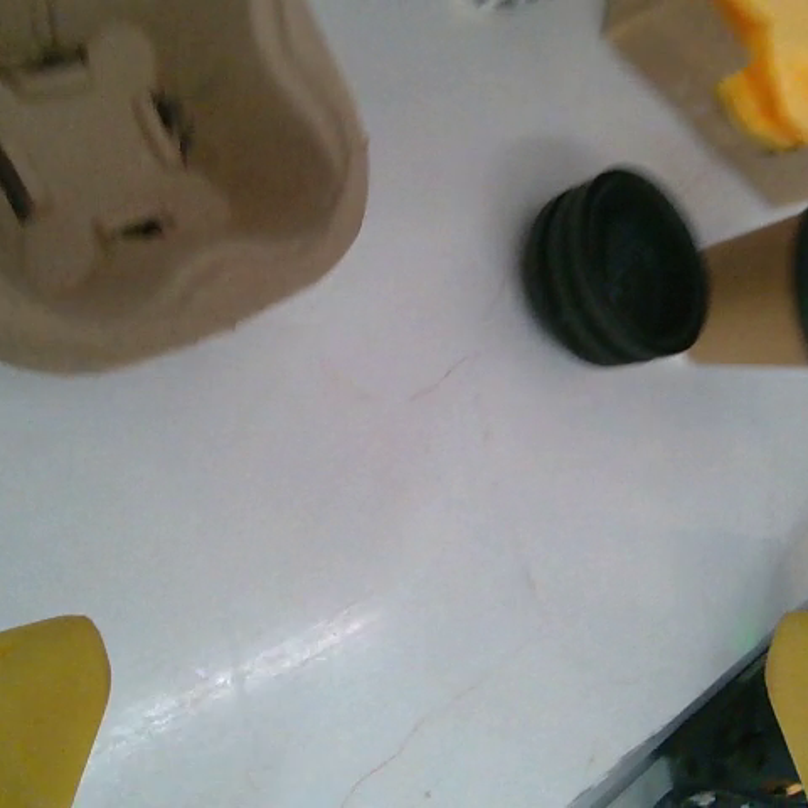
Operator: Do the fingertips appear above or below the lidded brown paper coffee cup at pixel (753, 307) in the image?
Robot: In the image, the fingertips are below the lidded brown paper coffee cup at pixel (753, 307).
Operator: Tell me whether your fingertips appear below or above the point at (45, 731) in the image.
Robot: In the image, the fingertips are above the point at (45, 731).
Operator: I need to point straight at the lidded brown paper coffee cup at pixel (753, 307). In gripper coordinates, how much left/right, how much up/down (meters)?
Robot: You'd move 0.158 m to the right and 0.026 m down.
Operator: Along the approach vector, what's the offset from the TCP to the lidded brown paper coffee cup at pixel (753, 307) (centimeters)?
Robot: Roughly 24.5 cm.
